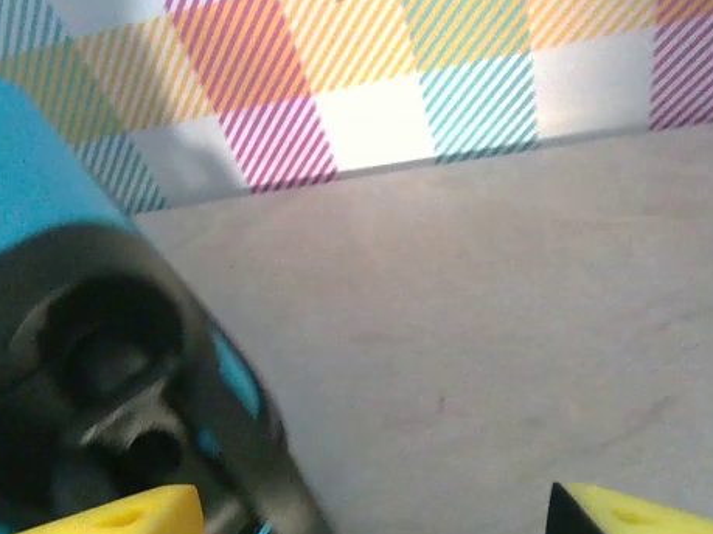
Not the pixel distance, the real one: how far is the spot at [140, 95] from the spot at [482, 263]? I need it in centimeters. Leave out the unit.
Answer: 31.9
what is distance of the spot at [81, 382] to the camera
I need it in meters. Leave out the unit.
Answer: 0.154
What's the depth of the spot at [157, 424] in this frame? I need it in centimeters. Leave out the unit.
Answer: 13.8
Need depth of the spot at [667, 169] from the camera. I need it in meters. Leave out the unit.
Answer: 0.442
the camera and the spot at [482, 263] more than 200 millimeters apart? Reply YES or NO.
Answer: YES
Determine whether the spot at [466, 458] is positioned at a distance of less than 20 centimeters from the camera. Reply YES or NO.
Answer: NO
